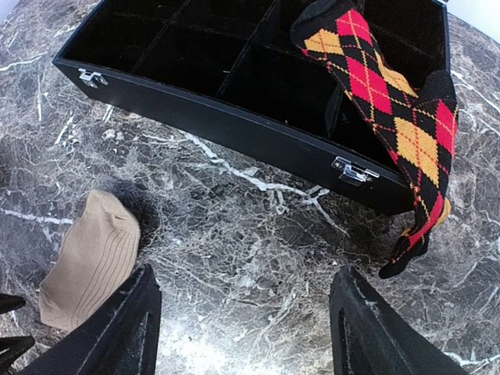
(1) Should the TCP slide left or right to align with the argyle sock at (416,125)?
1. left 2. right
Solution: 2
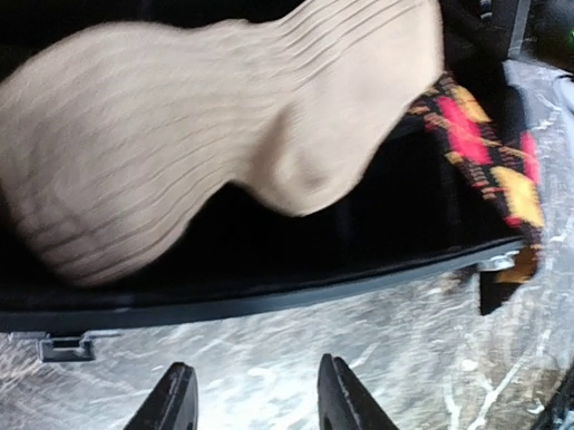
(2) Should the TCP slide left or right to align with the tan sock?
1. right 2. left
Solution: 2
